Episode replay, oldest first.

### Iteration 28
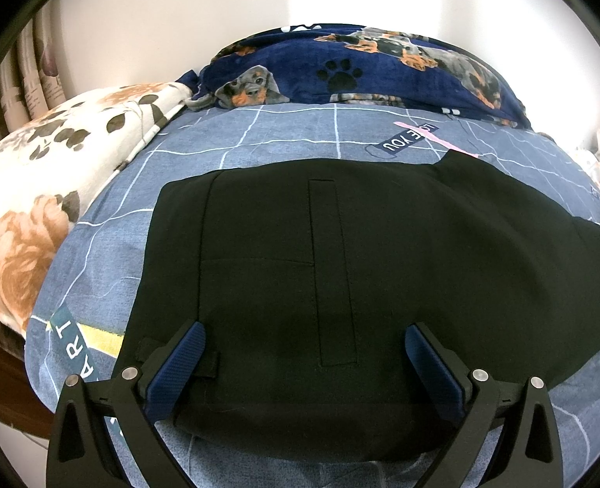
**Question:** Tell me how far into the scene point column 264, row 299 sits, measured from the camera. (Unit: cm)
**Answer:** About 11.7 cm

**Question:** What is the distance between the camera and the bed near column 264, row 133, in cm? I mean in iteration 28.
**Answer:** About 29.7 cm


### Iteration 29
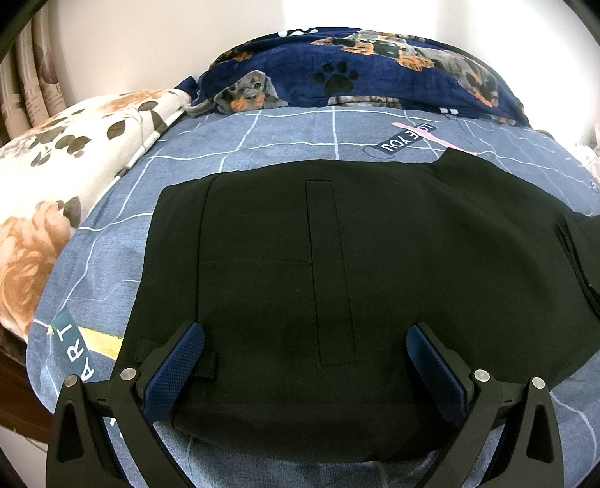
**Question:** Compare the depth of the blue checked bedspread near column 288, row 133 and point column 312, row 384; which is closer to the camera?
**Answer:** Point column 312, row 384

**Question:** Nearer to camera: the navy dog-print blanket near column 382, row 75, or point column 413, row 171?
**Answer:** Point column 413, row 171

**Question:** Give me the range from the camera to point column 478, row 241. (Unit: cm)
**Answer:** About 12.9 cm

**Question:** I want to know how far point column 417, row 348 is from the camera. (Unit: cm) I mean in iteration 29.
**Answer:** About 8.9 cm

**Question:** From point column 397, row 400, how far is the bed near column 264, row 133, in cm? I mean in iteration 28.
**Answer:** About 31.9 cm

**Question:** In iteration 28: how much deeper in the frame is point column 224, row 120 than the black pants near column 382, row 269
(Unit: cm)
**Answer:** About 21.6 cm

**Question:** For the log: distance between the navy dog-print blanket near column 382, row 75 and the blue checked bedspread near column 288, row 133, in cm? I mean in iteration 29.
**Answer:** About 22.6 cm

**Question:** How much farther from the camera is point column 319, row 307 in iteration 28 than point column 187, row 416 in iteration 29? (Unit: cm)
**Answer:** 4.0 cm

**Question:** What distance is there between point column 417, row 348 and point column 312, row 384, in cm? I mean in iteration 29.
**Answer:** About 4.8 cm

